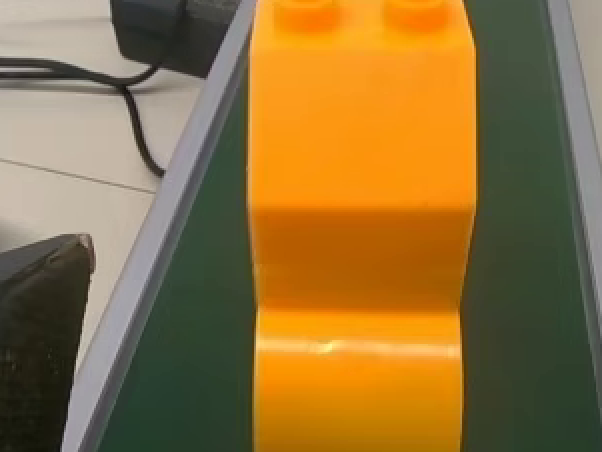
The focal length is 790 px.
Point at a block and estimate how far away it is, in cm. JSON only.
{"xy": [365, 79], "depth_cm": 10.2}
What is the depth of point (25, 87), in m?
0.351
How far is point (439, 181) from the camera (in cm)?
10.2
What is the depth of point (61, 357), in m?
0.088
